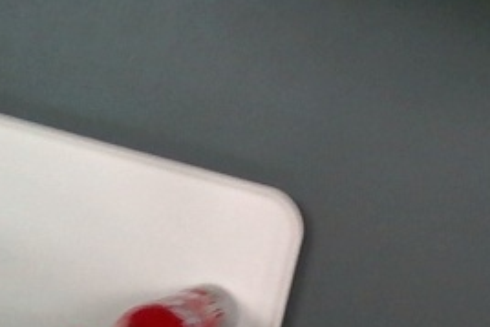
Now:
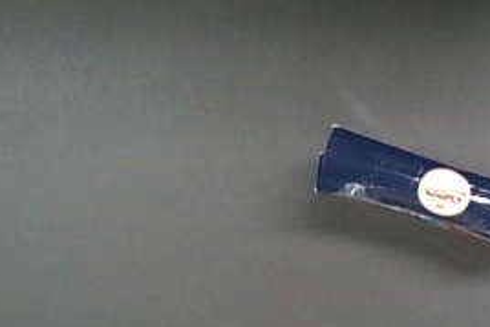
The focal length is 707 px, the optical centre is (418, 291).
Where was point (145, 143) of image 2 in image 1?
out of view
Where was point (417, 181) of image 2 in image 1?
out of view
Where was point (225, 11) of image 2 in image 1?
out of view
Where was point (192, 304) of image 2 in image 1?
out of view
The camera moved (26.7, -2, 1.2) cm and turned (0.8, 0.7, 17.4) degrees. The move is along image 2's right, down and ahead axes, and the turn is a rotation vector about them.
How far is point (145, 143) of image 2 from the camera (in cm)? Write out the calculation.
Match in image 1: out of view, so can't triangulate
Depth by eye: about 55.2 cm
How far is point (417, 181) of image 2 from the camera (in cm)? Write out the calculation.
Match in image 1: out of view, so can't triangulate
Depth by eye: about 44.0 cm
